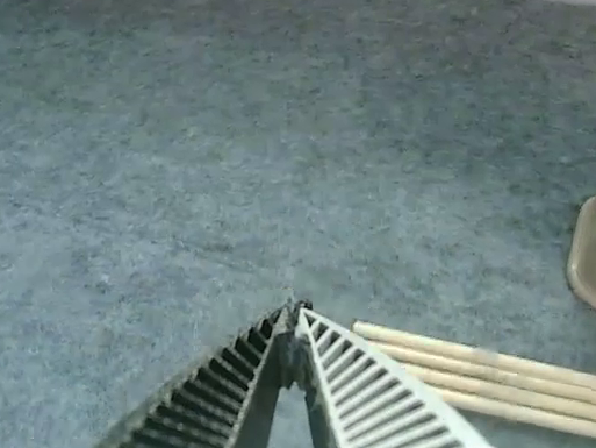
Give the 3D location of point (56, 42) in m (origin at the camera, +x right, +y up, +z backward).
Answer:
(-0.181, 0.136, -0.402)

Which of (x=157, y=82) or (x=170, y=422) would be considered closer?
(x=170, y=422)

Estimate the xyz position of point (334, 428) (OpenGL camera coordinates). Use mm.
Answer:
(6, -35, -88)

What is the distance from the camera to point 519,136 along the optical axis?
30.5 cm

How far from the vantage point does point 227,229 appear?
0.27 meters

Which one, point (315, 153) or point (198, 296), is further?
point (315, 153)

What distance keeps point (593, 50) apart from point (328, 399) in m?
0.36

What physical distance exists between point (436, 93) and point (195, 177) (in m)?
0.16

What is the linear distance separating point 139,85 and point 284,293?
0.20 metres

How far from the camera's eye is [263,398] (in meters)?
0.11

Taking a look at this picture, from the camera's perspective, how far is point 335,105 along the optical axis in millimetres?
334

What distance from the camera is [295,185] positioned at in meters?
0.29

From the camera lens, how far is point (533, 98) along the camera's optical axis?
0.33 m

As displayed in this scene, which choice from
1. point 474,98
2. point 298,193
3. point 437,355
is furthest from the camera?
point 474,98

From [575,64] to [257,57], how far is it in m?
0.22

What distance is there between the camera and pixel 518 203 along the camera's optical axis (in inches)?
10.72

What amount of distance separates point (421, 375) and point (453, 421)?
0.13 m

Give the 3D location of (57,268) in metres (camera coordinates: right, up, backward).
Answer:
(-0.118, -0.022, -0.262)

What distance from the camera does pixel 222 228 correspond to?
273mm

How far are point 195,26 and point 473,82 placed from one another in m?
0.21

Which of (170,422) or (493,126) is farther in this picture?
(493,126)

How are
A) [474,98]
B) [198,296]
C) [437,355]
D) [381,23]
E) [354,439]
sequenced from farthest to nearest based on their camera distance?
[381,23] > [474,98] > [198,296] > [437,355] > [354,439]

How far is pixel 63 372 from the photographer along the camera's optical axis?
0.735 ft
